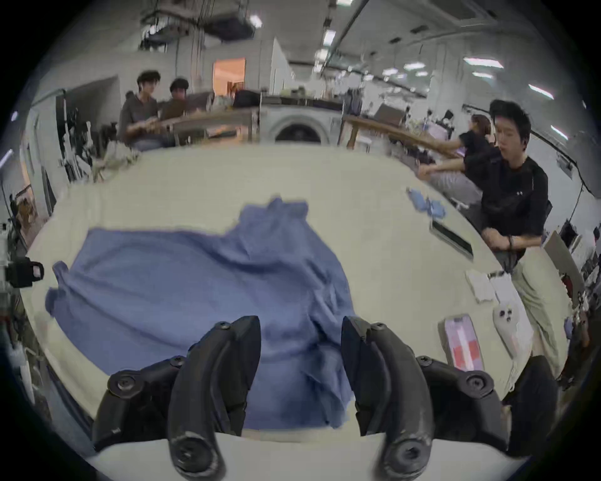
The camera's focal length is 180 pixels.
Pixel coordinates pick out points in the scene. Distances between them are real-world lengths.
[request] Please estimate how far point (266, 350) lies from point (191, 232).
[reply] 24.5 cm.
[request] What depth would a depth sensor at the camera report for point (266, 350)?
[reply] 16.8 cm.
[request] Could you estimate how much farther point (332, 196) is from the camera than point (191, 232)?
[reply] 14.5 cm.
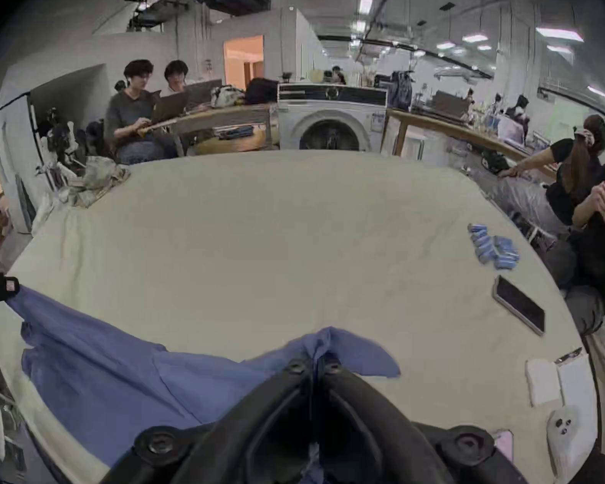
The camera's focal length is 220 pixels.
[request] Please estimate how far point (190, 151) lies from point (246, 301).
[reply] 177.3 cm.
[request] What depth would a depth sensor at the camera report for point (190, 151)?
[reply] 159.9 cm.
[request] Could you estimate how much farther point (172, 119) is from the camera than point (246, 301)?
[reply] 84.7 cm.
